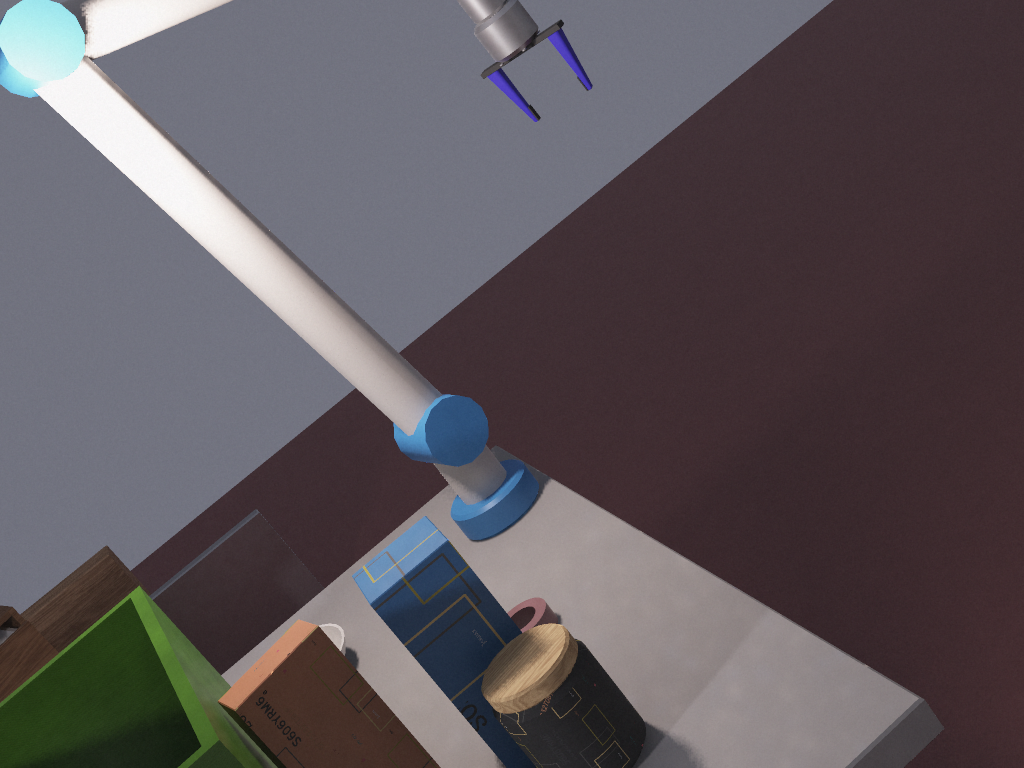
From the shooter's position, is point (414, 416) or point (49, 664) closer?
point (49, 664)

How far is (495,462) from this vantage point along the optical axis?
1.421m

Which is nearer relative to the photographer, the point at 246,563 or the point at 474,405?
the point at 474,405

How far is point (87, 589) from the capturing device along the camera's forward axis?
421.3 cm

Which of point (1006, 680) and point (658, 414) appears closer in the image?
point (1006, 680)

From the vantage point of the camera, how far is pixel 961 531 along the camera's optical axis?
2.458 m

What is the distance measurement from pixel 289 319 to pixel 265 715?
45.7cm

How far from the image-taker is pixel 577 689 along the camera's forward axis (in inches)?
36.67

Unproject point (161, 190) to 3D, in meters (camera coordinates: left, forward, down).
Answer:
(0.320, 1.257, -0.177)

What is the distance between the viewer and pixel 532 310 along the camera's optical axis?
16.602ft

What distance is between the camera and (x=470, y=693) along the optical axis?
1.004m

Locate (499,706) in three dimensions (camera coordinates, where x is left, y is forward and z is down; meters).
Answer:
(0.009, 0.938, 0.220)

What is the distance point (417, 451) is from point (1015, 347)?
72.92 inches

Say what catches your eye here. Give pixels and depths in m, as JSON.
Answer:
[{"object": "box", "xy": [444, 623], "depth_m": 0.988}]

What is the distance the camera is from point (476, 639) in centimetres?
99.8

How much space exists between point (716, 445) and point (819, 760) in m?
2.468

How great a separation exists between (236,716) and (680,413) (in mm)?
2667

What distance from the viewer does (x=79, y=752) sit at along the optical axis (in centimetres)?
120.5
